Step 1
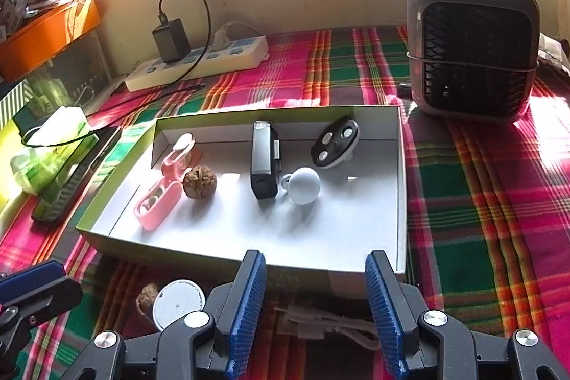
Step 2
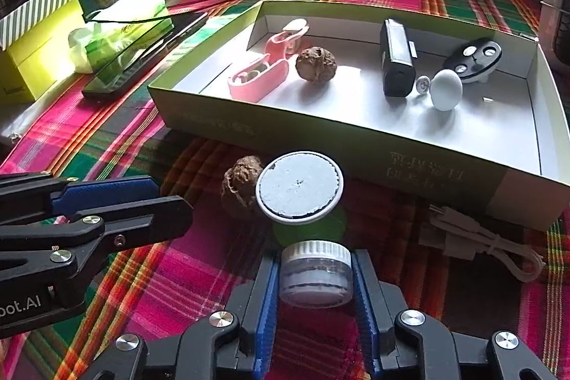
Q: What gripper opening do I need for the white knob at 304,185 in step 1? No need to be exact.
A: 1 in.
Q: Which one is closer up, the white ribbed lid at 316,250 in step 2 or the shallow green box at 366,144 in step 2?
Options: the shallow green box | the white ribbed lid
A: the white ribbed lid
